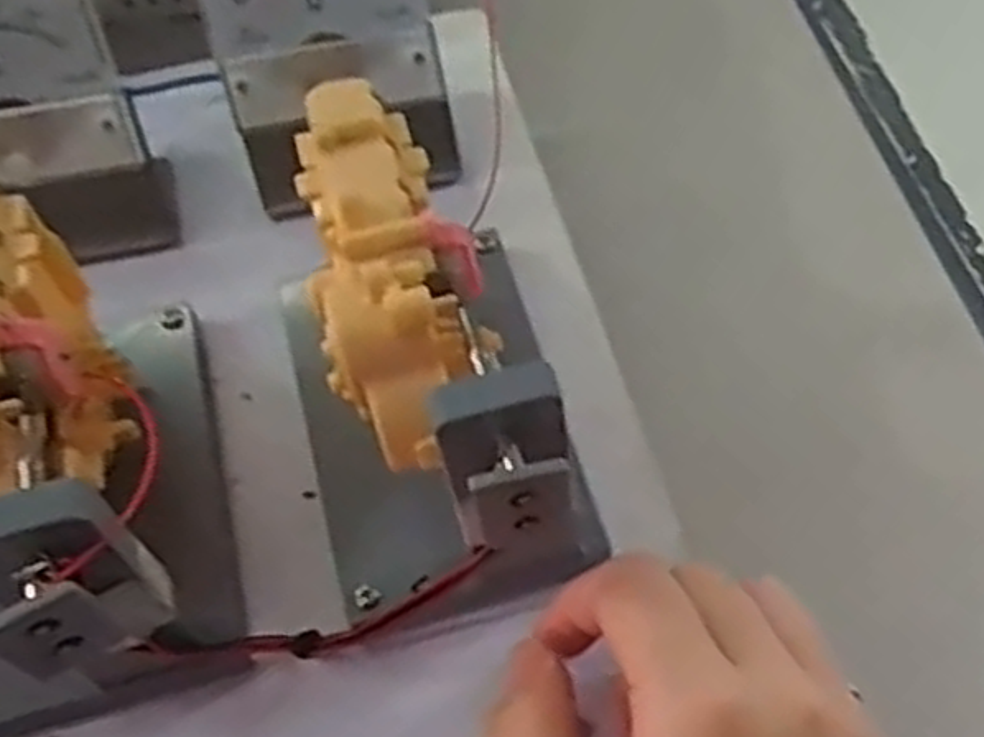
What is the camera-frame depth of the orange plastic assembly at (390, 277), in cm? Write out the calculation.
Edge pixels: (363, 79), (410, 472)
Physical size across the line of sight ≈ 9.3 cm
Apparent size = √((410 - 363)² + (472 - 79)²) = 396 px
Focal length ≈ 1130 px
Depth = focal length · physical size / apparent size = 1130 · 9.3 / 396 = 26.5 cm
